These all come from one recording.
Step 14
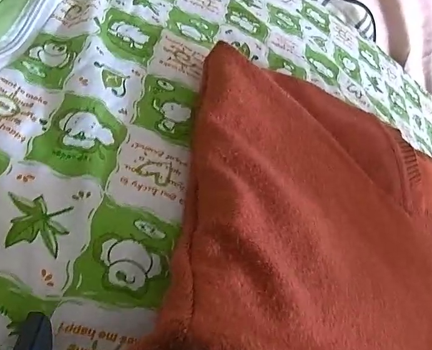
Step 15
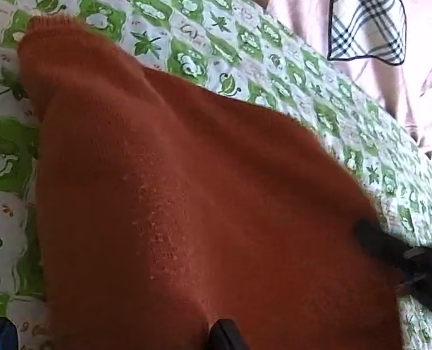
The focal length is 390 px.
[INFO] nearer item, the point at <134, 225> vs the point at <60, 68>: point at <134, 225>
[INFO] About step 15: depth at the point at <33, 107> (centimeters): 17.0
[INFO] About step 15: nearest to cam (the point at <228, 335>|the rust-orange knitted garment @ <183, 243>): point at <228, 335>
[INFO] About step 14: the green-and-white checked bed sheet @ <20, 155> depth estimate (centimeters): 14.0
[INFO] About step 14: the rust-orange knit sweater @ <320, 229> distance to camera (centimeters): 17.8
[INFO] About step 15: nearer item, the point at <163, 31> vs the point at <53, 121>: point at <53, 121>
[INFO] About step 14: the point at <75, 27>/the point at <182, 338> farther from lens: point at <75, 27>
